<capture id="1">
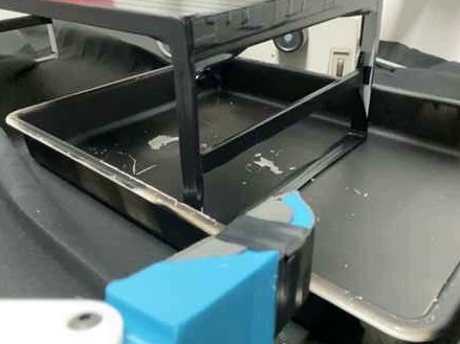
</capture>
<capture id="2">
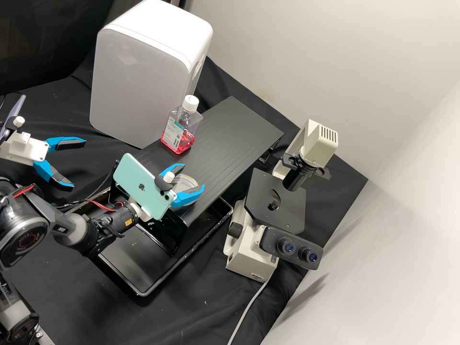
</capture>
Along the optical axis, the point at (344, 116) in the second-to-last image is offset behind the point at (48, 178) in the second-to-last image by 77 millimetres.
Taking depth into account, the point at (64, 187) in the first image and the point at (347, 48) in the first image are 349 millimetres apart.
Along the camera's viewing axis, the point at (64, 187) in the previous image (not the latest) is 369 millimetres out.
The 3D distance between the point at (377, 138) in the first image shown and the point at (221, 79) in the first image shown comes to 210 millimetres.
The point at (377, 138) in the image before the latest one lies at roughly 428 millimetres from the camera.
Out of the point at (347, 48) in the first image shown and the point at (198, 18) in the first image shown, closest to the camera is the point at (198, 18) in the first image shown.
